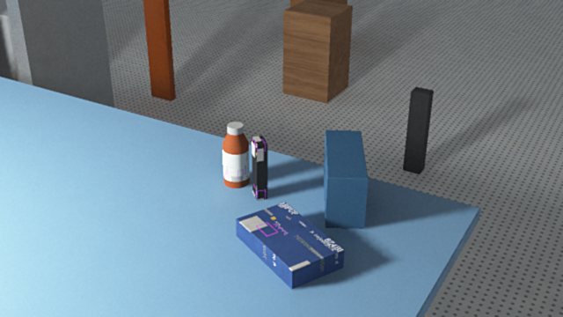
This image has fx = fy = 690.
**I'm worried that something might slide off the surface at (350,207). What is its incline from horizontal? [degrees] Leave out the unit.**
90

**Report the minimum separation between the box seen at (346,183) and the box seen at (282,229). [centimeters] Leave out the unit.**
4.3

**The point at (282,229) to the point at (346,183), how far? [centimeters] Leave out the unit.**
13.2

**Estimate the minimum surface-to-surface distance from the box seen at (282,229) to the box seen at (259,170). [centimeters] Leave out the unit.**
7.3

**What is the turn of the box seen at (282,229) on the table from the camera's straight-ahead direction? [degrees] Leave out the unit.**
33

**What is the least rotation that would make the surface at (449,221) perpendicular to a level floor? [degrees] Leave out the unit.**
90

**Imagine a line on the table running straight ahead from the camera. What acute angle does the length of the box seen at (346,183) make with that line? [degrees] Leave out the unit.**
2

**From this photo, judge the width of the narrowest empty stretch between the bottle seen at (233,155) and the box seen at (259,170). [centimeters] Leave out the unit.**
2.4

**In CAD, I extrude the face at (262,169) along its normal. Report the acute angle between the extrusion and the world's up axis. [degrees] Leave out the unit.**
90

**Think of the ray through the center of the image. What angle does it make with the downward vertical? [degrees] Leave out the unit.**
62

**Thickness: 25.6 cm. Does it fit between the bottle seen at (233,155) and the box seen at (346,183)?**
No

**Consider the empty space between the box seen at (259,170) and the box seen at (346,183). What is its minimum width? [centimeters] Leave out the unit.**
10.5

